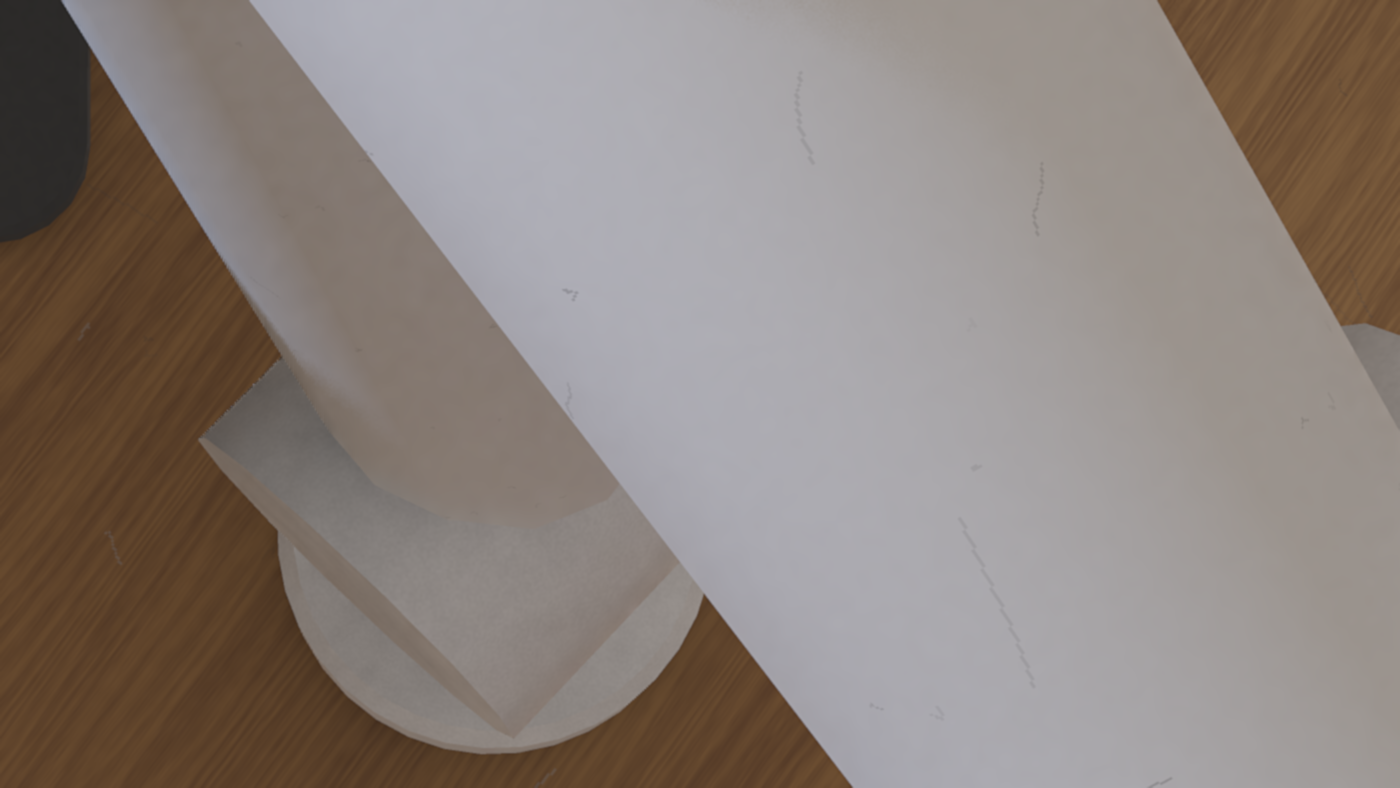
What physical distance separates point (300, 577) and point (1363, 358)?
1.399 ft

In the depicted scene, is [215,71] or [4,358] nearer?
[215,71]

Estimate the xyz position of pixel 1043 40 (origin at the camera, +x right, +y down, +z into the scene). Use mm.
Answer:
(27, -28, 212)

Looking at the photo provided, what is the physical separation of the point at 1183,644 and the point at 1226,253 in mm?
33

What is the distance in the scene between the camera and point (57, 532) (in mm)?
700

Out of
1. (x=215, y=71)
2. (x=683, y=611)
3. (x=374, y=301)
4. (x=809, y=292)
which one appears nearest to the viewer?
(x=809, y=292)

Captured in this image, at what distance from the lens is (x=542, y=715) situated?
669 mm

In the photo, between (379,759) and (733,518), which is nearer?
(733,518)

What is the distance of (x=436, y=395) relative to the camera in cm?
41.9

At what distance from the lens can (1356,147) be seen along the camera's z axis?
75.4cm

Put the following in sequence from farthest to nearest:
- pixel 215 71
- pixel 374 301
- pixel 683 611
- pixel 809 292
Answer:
pixel 683 611 > pixel 374 301 > pixel 215 71 > pixel 809 292

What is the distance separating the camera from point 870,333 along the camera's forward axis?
0.699 feet

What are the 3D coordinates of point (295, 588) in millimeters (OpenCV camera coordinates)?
(-100, 48, 670)

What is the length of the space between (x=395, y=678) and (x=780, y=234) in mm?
473

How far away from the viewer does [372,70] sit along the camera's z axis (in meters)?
0.207

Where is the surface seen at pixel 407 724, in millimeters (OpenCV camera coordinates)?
(-72, 81, 668)

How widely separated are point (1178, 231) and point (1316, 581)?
0.116 feet

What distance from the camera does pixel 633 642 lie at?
2.213 ft

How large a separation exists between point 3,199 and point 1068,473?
530 mm

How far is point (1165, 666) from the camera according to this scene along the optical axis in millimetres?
233

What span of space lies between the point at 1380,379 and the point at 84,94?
0.500 m

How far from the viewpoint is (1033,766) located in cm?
23.9

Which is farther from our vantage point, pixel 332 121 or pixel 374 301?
pixel 374 301
